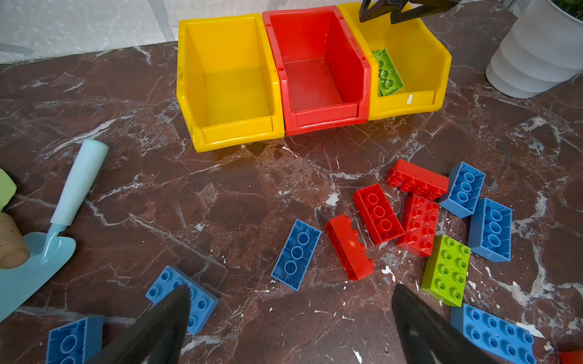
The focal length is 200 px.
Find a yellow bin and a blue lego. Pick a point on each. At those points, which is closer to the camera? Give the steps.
Yellow bin: at (227, 81), depth ≈ 35.3 cm
Blue lego: at (296, 254), depth ≈ 22.9 cm
Comparison: 22.9 < 35.3
Closer to the camera: blue lego
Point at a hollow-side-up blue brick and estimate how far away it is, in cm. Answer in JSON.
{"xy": [458, 201], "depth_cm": 25.7}
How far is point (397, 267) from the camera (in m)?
0.242
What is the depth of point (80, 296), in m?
0.219
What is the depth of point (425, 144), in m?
0.315
